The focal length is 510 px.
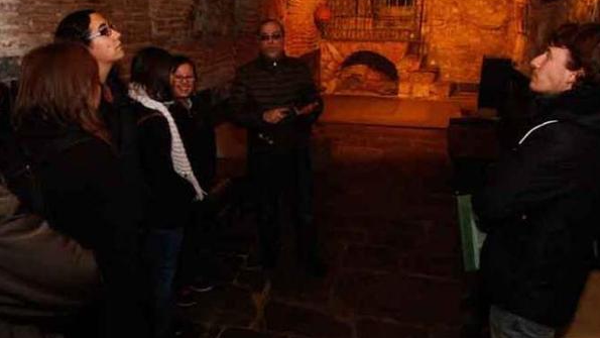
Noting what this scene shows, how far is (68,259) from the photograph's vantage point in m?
1.36

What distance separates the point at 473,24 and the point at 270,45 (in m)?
11.4

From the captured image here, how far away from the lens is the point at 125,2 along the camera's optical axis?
4.80m

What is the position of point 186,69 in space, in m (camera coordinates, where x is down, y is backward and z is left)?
(-0.61, -3.05, 0.70)

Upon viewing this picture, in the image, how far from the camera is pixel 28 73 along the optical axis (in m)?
1.94

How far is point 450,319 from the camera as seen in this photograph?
3743mm

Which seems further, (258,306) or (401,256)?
(401,256)

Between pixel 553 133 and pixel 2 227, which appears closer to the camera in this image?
pixel 2 227

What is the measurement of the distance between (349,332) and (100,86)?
93.5 inches

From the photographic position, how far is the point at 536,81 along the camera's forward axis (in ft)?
7.17

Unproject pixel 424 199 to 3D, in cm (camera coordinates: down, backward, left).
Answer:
(36, -614, -146)

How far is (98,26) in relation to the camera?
100 inches

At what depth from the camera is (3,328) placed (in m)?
1.32

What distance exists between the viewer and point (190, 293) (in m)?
3.90

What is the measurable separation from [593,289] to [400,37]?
12067 millimetres

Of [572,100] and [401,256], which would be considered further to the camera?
[401,256]

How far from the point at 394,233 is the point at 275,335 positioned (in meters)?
2.07

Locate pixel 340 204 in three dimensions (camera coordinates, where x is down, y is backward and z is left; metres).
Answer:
(0.40, -5.88, -0.45)

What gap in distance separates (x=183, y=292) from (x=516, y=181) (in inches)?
104

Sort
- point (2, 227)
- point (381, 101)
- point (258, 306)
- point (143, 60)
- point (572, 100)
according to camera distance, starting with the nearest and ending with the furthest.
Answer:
point (2, 227) → point (572, 100) → point (143, 60) → point (258, 306) → point (381, 101)

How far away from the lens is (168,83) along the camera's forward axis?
291 cm

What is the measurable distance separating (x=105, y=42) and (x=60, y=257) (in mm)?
1543

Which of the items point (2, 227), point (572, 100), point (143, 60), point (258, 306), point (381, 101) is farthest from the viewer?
point (381, 101)
